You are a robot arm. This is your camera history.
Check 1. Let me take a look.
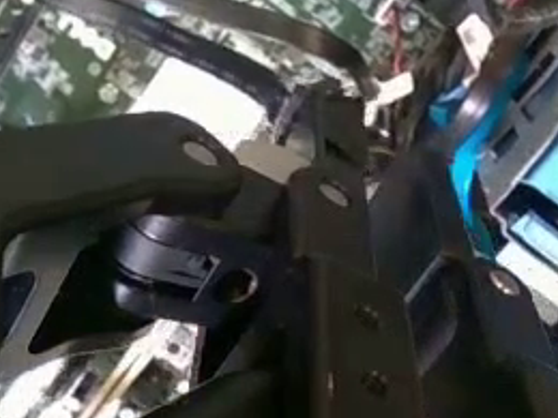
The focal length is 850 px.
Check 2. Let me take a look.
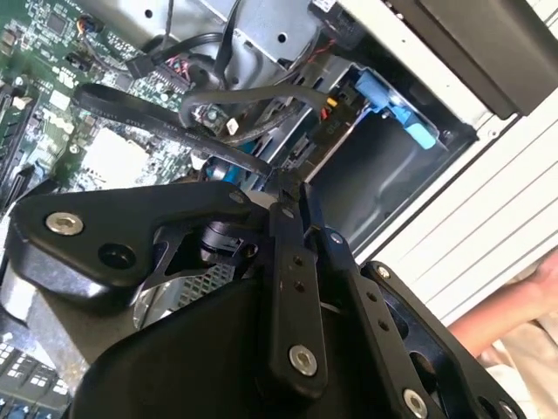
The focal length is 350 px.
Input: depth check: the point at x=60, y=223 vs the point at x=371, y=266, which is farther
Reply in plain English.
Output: The point at x=371, y=266 is further.
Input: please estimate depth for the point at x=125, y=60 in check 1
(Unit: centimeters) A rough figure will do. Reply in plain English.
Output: The depth is 35 centimeters.
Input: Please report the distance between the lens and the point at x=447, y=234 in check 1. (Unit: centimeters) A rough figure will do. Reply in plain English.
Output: 13 centimeters, roughly.
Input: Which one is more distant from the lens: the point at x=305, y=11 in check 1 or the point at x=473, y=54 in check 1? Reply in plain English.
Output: The point at x=305, y=11 in check 1, by depth.
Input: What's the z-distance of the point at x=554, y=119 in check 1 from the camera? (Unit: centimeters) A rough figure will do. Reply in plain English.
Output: It's roughly 21 centimeters from the lens.
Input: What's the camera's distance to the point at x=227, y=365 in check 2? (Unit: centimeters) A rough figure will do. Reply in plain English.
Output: Close to 6 centimeters.
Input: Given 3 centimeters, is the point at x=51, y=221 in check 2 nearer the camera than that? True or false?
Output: False
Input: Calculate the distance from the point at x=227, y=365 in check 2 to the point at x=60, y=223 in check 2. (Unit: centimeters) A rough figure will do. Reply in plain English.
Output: Around 4 centimeters, point to point.
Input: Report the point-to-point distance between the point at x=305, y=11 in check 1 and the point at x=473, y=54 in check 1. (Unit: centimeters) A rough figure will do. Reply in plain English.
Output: Estimated: 8 centimeters.
